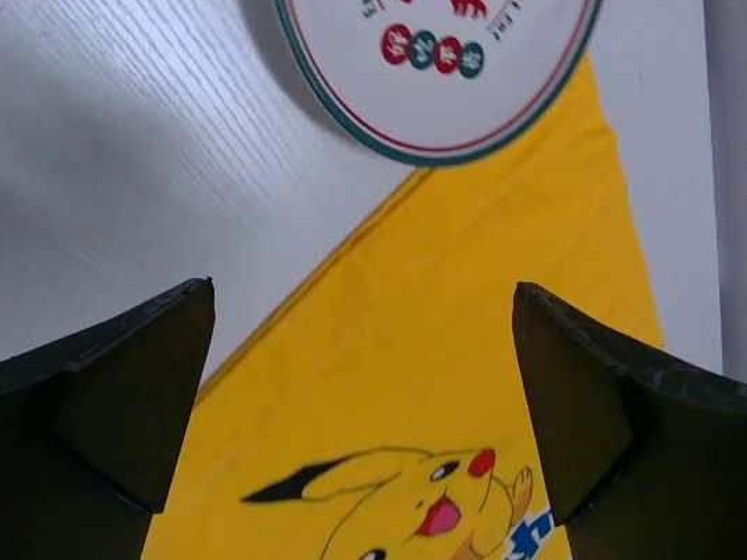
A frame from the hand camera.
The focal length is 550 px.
Question: Where's the plate seen at (437, 14) relative to the claw, left or right?
Answer: right

Question: Moving forward 100mm along where it's aimed, does the hand stay short of the plate seen at (437, 14)? Write 1 for yes and 0 for no.
Answer: 1

